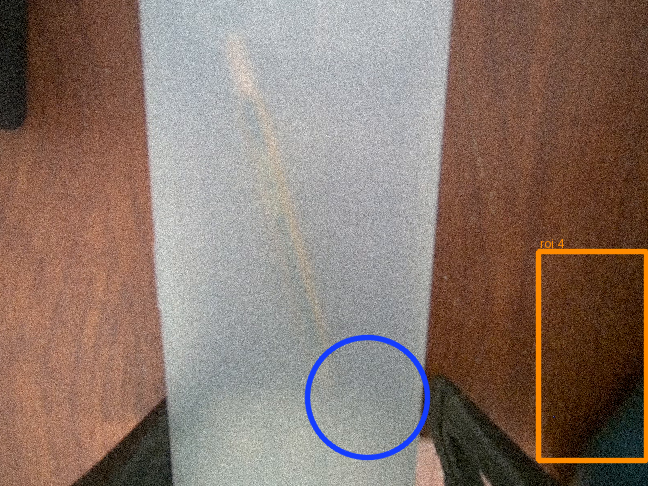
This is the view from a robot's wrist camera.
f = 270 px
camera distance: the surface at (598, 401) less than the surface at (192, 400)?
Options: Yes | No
No
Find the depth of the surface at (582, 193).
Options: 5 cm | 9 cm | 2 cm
9 cm
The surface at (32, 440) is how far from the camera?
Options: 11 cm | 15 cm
11 cm
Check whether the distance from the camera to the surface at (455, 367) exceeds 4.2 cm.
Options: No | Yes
Yes
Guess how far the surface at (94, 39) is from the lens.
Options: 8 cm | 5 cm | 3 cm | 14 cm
8 cm
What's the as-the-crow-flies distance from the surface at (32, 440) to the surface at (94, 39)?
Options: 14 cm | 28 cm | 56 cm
14 cm
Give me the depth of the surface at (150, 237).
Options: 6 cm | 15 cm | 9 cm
9 cm
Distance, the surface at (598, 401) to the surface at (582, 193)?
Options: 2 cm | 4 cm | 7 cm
7 cm
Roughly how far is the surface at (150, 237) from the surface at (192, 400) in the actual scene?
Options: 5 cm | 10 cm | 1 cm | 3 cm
5 cm
